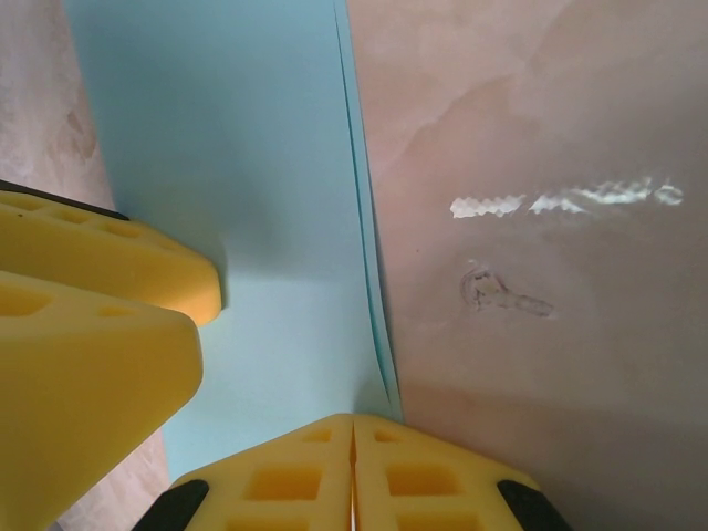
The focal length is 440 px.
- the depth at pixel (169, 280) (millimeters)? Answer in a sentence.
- The depth of pixel (169, 280) is 102 mm.
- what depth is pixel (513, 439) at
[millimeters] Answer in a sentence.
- The distance from the camera to pixel (513, 439) is 70 mm.
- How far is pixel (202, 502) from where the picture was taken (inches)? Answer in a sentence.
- From the viewpoint of this photo, pixel (202, 502) is 2.3 in away.
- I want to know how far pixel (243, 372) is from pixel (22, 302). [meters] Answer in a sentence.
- distance from pixel (243, 372) to pixel (22, 302) is roughly 0.060 m
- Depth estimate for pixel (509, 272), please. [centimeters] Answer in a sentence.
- The estimated depth of pixel (509, 272) from the camera is 6.5 cm.
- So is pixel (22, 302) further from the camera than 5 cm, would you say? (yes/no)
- yes
